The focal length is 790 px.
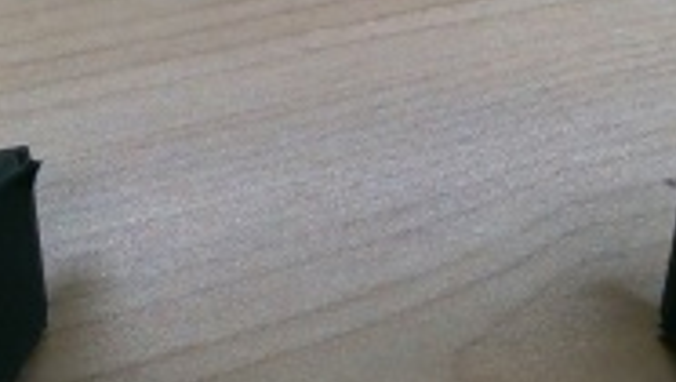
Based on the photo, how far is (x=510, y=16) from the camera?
0.12 metres

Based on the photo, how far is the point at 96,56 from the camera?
11.5cm

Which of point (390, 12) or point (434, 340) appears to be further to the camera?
point (390, 12)

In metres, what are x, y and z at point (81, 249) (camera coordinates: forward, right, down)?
(0.102, -0.034, 0.008)

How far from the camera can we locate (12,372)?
8.2 cm

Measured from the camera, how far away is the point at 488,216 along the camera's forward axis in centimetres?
11.0

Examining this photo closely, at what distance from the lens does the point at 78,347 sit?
0.318ft

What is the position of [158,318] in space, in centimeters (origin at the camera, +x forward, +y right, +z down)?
(10.0, -2.3, 1.6)

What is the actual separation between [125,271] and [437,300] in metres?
0.04

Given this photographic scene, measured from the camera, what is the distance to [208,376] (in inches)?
3.82

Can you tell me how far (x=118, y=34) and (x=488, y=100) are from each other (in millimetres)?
56

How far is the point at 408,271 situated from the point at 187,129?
0.120 ft

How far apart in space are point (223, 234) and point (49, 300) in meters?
0.02

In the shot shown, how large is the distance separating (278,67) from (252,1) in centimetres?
1.3

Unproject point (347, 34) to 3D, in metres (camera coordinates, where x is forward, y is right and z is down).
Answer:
(0.120, 0.001, -0.024)

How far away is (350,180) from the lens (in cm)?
11.0

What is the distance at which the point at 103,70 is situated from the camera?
4.47 inches

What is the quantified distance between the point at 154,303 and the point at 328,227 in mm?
25

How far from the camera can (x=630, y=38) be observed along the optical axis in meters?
0.12

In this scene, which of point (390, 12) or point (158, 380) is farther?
point (390, 12)
